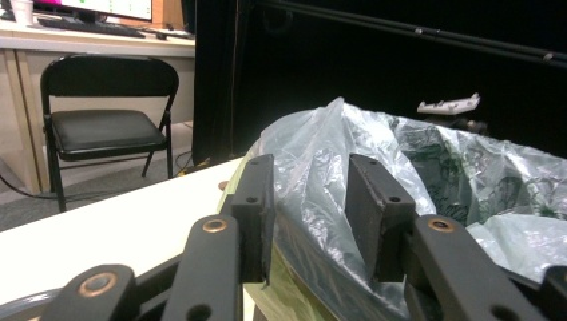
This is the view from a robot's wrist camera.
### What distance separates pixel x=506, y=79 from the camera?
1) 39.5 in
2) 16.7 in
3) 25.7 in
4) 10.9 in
1) 39.5 in

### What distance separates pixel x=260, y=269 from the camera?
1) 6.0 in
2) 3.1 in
2) 3.1 in

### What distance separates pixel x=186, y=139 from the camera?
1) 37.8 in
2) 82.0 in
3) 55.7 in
2) 82.0 in

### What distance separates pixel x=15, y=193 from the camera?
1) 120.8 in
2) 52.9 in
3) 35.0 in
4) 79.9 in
2) 52.9 in

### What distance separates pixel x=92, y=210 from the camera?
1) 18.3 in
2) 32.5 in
1) 18.3 in

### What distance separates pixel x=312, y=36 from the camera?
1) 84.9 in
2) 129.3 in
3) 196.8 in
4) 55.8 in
4) 55.8 in

